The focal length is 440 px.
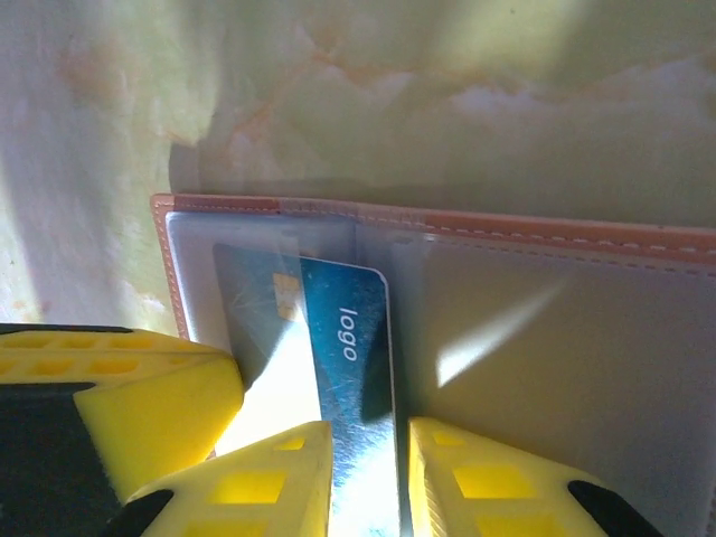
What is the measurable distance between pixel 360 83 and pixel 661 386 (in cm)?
7.3

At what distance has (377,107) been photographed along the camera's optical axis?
3.29 inches

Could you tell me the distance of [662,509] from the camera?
0.071 m

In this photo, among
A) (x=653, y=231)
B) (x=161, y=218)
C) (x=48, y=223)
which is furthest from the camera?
(x=48, y=223)

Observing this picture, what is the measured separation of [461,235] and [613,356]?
0.031 meters

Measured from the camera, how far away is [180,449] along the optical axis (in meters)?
0.100

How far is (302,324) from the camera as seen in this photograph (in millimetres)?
97

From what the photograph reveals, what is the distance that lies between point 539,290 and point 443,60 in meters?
0.042

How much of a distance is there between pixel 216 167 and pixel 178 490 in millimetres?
85

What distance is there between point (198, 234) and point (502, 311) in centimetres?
7.8

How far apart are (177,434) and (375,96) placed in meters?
0.086

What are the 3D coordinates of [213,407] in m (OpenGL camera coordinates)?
(-0.037, -0.035, -0.109)

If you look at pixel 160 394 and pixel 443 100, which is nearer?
pixel 443 100

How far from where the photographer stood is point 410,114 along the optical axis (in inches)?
3.13

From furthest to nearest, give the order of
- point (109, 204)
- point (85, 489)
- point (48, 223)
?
point (48, 223), point (109, 204), point (85, 489)

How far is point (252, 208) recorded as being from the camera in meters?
0.115

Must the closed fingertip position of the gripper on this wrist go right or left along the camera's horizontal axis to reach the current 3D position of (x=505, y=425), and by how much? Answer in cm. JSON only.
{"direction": "right", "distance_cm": 2.6}

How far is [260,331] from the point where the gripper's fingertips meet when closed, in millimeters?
37

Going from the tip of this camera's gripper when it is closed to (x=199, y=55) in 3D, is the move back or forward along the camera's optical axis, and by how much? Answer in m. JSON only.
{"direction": "forward", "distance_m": 0.019}

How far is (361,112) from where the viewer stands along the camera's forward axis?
86 mm

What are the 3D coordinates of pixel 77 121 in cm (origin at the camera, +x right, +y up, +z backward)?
(-11.1, 5.8, -16.9)

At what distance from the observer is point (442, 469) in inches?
2.68

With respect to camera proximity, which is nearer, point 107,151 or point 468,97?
point 468,97

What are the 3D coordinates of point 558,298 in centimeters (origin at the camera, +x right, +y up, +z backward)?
(3.3, -0.5, -7.1)

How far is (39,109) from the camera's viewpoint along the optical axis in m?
0.190

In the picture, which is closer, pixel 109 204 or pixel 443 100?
pixel 443 100

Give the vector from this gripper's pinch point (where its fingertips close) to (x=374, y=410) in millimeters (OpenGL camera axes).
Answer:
(1, 6, 0)
